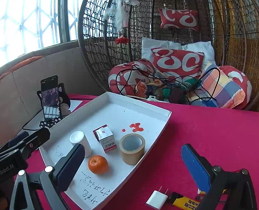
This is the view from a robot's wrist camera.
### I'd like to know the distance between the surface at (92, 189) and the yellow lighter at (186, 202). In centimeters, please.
approx. 17.6 centimeters

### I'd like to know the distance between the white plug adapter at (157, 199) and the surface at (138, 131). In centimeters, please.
approx. 18.5 centimeters

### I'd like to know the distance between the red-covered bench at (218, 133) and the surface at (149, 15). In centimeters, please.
approx. 92.9 centimeters

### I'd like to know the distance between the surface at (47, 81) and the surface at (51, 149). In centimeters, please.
approx. 22.8 centimeters

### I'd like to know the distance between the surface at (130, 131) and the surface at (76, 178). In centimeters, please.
approx. 18.3 centimeters

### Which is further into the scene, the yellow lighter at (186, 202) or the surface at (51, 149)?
the surface at (51, 149)

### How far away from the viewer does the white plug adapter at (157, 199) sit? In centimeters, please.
approx. 13.3 centimeters

